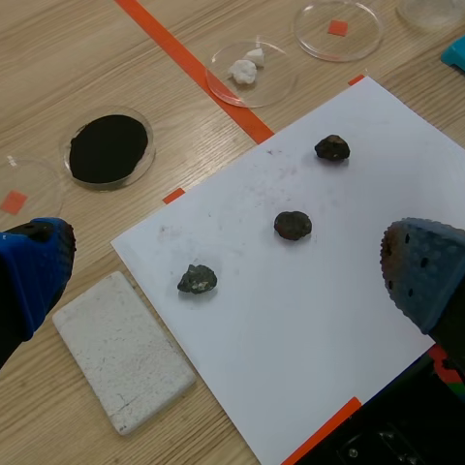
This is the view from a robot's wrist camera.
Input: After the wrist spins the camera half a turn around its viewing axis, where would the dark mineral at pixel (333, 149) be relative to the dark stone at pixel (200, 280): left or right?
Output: left
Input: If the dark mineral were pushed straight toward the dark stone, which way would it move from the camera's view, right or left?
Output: left
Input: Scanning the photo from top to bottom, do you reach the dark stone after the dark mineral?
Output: yes
